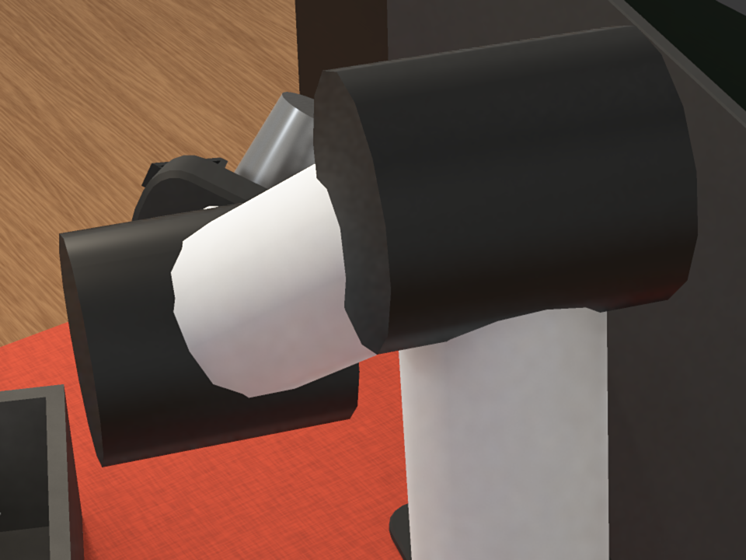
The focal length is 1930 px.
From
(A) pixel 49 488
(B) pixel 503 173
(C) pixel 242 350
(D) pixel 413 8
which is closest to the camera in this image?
(B) pixel 503 173

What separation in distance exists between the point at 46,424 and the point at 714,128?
59.8cm

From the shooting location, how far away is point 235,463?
1.48 meters

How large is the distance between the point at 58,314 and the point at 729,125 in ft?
8.01

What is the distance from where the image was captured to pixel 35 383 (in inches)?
61.83

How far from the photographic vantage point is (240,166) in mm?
1097

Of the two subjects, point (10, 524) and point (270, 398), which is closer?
point (270, 398)

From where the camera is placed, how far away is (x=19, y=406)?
135.3 cm

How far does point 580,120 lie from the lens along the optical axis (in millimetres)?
649

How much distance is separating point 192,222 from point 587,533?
0.716 ft

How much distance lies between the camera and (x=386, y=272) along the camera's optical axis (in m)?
0.64

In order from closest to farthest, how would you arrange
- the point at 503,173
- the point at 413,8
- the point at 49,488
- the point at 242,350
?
the point at 503,173, the point at 242,350, the point at 49,488, the point at 413,8

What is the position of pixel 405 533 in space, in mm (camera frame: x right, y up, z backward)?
(23, -182, -1392)

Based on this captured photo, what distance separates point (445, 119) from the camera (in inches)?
25.33

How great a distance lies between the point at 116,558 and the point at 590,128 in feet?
2.71

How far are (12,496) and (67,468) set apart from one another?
12.8 cm

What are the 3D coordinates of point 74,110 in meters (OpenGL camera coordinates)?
(-0.597, 0.339, -3.872)

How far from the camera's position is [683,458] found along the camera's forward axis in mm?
1076

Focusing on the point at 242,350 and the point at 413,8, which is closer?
the point at 242,350

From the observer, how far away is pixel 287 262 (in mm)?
727

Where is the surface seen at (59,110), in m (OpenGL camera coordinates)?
(-0.629, 0.341, -3.876)

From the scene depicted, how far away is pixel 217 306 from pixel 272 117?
1.104 ft
